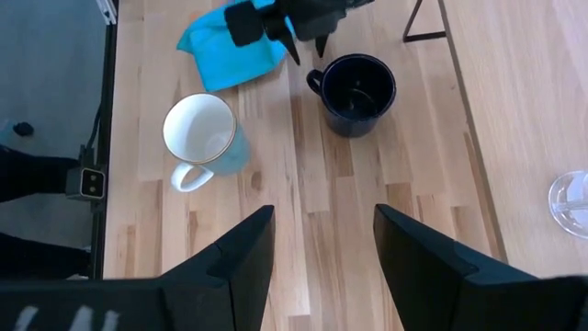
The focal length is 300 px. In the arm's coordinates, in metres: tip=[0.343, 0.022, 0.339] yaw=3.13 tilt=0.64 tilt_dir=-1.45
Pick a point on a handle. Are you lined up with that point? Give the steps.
Handle: at (182, 169)
Where the gripper would land if lowered vertically: (329, 241)
Error right in the picture ≈ -0.188 m
Error up in the picture ≈ 0.087 m
Picture right, in the arm's axes = (cos(yaw), sin(yaw)) = (cos(3.13), sin(3.13)) = (-1.000, 0.012)
Picture up, in the arm's axes = (-sin(yaw), cos(yaw)) = (-0.012, -1.000)
Move = error right × picture right + error up × picture up = -0.188 × (-1.000, 0.012) + 0.087 × (-0.012, -1.000) = (0.187, -0.089) m
Goal = tip + move = (0.343, 0.022) + (0.187, -0.089) = (0.530, -0.067) m
Distance to move = √(0.187² + (-0.089)²) = 0.207 m
Lined up (within 0.02 m)? 0.207 ≥ 0.02, so no
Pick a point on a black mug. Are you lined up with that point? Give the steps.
Black mug: at (354, 86)
Where the gripper would land if lowered vertically: (329, 241)
Error right in the picture ≈ 0.044 m
Error up in the picture ≈ 0.235 m
Picture right, in the arm's axes = (cos(yaw), sin(yaw)) = (cos(3.13), sin(3.13)) = (-1.000, 0.012)
Picture up, in the arm's axes = (-sin(yaw), cos(yaw)) = (-0.012, -1.000)
Move = error right × picture right + error up × picture up = 0.044 × (-1.000, 0.012) + 0.235 × (-0.012, -1.000) = (-0.047, -0.234) m
Goal = tip + move = (0.343, 0.022) + (-0.047, -0.234) = (0.296, -0.212) m
Distance to move = √((-0.047)² + (-0.234)²) = 0.239 m
Lined up (within 0.02 m)? 0.239 ≥ 0.02, so no
